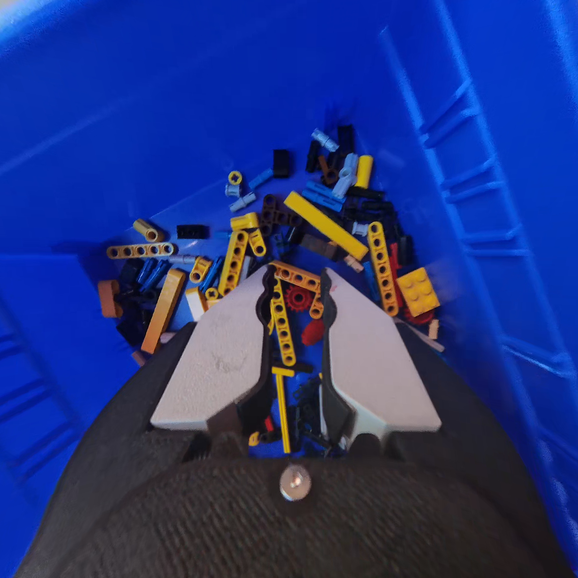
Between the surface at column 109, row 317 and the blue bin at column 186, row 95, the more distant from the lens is the surface at column 109, row 317.
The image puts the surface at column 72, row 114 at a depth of 0.082 metres.
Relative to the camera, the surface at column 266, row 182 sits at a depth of 0.158 metres.
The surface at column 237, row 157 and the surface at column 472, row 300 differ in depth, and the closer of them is the surface at column 472, row 300.
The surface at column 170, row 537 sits 0.043 metres from the camera.
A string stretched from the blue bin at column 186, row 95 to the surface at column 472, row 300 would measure 0.140 metres.
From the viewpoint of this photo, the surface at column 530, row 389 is 0.111 metres away.
